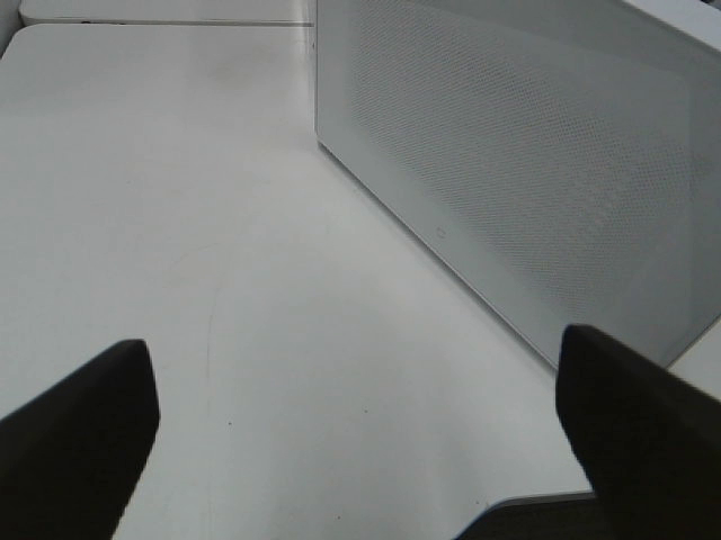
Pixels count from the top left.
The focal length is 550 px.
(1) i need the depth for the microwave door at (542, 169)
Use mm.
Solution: 330
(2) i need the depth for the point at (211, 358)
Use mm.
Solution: 404
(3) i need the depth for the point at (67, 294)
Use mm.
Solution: 435
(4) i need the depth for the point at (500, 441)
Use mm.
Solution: 376
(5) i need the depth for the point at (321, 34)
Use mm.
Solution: 465
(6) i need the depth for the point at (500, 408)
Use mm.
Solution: 391
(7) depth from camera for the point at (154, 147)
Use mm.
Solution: 550
